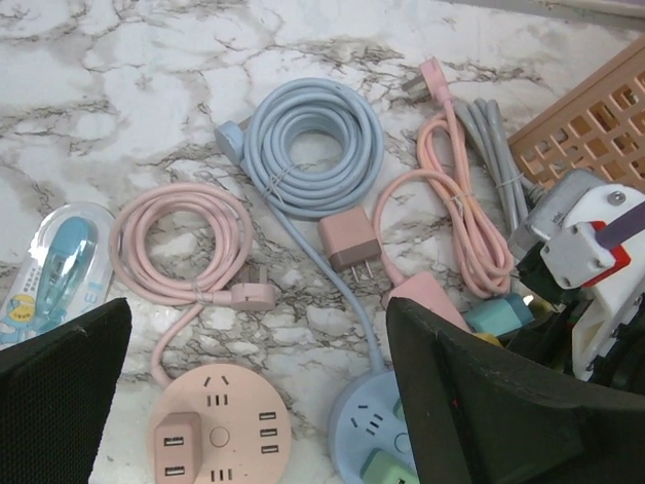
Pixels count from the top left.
From the camera's view, which side of the round blue hub @ (370, 432) should you push, right or left, to slide it toward the round pink socket hub @ (219, 436)? Answer: Right
Reading this image like a line of English text, which would you reach first, the round pink socket hub @ (219, 436) or the round blue hub @ (370, 432)? Answer: The round pink socket hub
